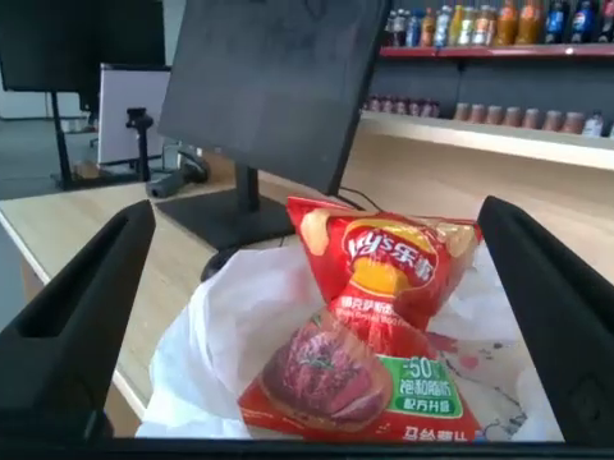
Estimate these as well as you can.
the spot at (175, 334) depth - 10.1 inches
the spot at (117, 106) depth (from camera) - 39.5 inches
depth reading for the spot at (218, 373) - 9.2 inches
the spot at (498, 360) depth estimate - 13.2 inches
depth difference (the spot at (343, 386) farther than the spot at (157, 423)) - 1.4 inches
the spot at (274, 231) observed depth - 24.0 inches
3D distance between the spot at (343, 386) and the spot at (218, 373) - 2.8 inches
